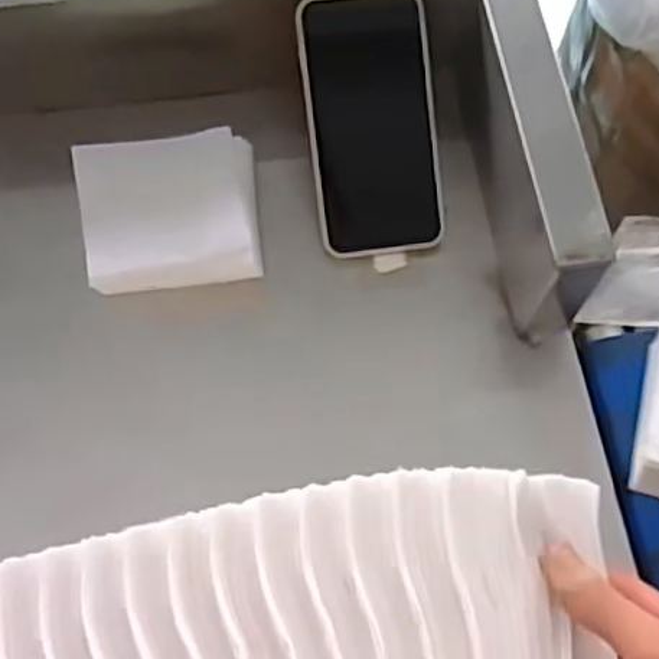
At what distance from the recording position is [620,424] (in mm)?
508

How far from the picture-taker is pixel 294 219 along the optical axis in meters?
0.552

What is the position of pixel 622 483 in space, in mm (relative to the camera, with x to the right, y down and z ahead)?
(164, 86, 494)

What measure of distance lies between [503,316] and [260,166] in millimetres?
181

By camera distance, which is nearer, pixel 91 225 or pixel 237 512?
pixel 237 512

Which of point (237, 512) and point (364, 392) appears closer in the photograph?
point (237, 512)

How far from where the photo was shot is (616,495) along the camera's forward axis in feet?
1.610

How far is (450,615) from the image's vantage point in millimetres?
386

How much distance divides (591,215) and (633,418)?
133mm

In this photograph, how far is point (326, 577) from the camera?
388 millimetres

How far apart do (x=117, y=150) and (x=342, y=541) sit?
27.1 cm

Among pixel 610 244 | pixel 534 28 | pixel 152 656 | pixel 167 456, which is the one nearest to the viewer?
pixel 152 656

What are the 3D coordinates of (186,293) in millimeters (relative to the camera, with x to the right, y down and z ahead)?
(-86, -22, 539)

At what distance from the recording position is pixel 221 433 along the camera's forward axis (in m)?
0.544

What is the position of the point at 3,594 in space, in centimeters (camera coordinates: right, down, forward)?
(-13.6, 11.1, 38.4)

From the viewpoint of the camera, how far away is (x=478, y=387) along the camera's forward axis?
52.8 cm

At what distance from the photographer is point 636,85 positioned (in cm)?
89.6

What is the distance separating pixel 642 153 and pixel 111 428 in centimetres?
67.4

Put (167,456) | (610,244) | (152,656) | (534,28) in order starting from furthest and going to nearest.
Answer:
(167,456) > (534,28) > (610,244) > (152,656)

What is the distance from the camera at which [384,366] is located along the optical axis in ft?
1.775

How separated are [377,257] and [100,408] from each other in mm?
188

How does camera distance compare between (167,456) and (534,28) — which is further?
(167,456)

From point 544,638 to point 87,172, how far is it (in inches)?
13.94
